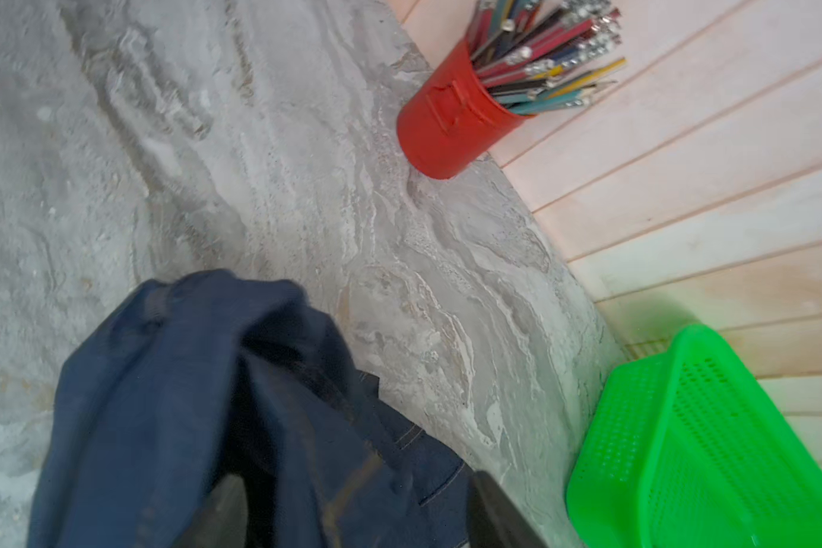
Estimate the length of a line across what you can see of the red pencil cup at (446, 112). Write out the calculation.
Actual size ≈ 8.2 cm
Edge pixels: (423, 86), (482, 153)
Size in the image = √((482 − 423)² + (153 − 86)²) = 89 px
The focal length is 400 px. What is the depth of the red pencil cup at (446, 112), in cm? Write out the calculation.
Distance = focal length × actual size / size in the image = 400 × 8.2 / 89 = 36.9 cm
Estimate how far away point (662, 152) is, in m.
0.398
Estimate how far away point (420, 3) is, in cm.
47.6
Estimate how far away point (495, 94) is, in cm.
32.3
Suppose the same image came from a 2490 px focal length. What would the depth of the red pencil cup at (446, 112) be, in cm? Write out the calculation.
Distance = focal length × actual size / size in the image = 2490 × 8.2 / 89 = 229.4 cm
